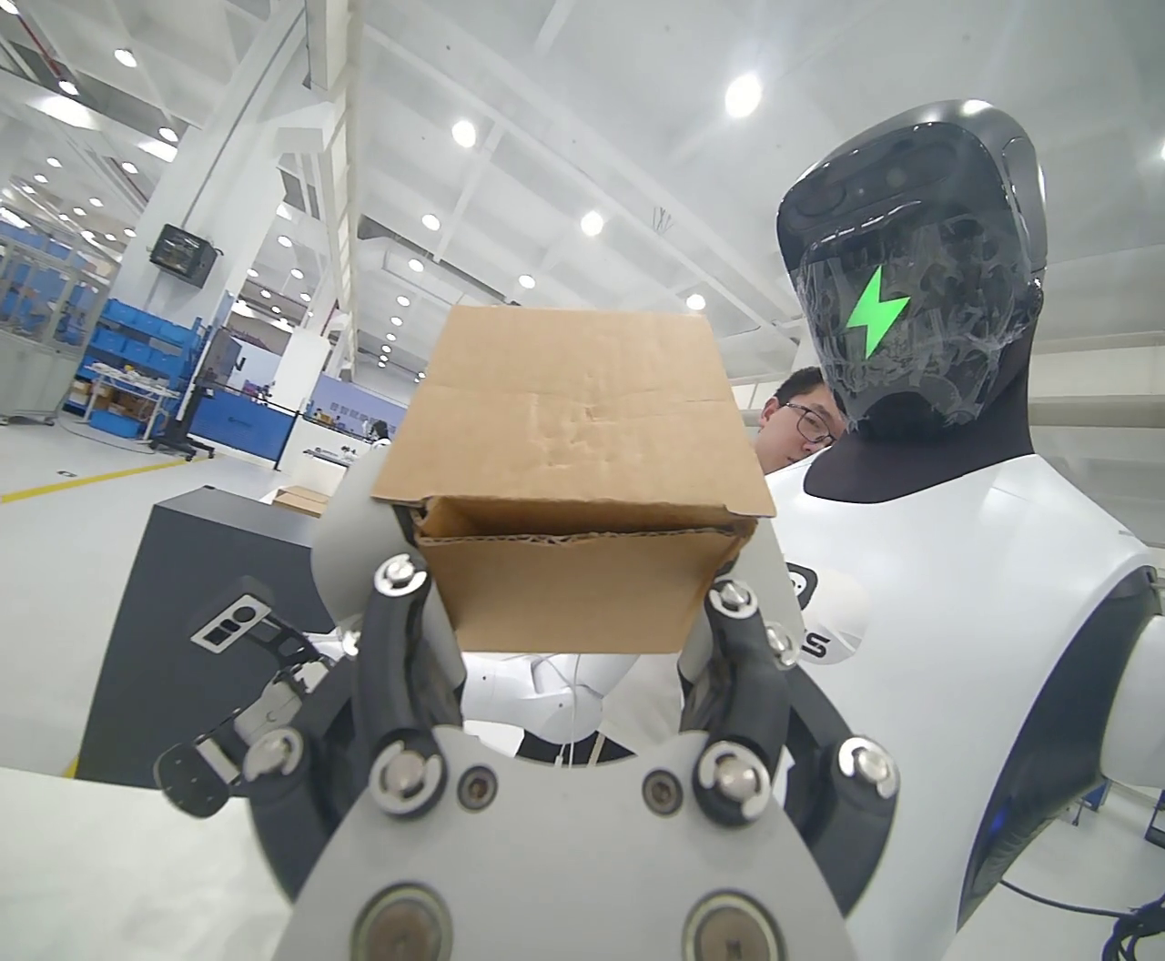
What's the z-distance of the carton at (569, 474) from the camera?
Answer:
It's 4 in away.
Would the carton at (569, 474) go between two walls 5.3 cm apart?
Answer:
No
